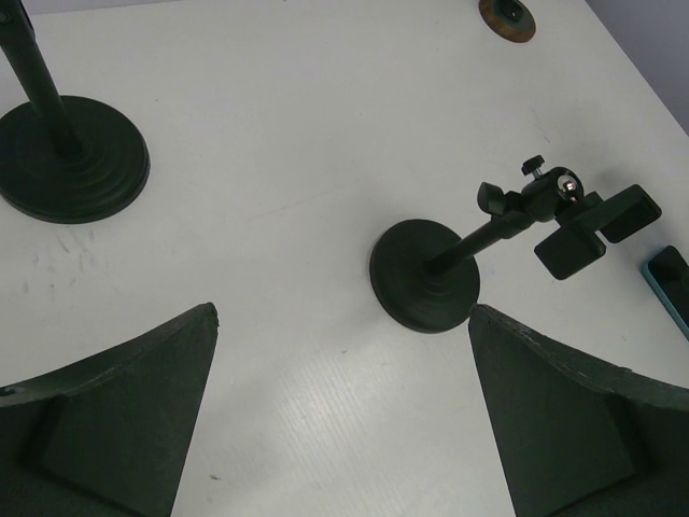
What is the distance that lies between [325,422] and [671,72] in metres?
0.780

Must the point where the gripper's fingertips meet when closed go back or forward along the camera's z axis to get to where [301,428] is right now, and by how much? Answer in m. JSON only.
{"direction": "forward", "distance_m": 0.178}

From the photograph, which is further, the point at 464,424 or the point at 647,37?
the point at 647,37

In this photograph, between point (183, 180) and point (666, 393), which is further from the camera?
point (183, 180)

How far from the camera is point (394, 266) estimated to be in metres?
0.389

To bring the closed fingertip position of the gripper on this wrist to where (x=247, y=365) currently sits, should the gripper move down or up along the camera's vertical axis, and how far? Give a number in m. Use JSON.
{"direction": "down", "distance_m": 0.061}

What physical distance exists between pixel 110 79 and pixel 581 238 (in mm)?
404

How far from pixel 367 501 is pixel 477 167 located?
1.183 ft

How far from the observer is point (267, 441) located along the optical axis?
31.7 centimetres

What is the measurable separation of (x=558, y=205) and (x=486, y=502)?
0.256 m

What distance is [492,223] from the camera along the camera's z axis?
0.957 feet

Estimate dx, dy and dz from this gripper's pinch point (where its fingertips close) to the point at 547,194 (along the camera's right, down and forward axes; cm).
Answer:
(12.2, -6.0, 10.3)

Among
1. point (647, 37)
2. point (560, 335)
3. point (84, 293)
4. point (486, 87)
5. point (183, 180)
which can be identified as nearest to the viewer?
point (84, 293)

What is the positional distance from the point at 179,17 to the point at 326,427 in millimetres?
420

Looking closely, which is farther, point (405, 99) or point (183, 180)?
point (405, 99)

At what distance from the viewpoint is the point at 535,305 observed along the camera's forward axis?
440 millimetres

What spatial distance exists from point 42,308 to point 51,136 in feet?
0.410

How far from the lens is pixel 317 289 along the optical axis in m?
0.371

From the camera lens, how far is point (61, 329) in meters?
0.300

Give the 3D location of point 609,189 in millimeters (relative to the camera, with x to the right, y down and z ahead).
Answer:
(343, -99, 545)

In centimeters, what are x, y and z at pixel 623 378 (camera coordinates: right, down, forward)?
(5.5, 2.2, 8.2)

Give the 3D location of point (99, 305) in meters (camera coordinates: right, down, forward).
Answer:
(-0.184, 0.030, 0.313)

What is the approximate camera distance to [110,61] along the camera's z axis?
0.385 m

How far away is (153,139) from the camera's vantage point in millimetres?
372

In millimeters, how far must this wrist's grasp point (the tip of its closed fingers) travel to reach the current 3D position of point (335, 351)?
215

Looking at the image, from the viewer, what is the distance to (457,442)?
14.26 inches

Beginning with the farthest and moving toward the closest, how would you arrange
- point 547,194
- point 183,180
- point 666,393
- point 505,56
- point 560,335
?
point 505,56 → point 560,335 → point 183,180 → point 547,194 → point 666,393
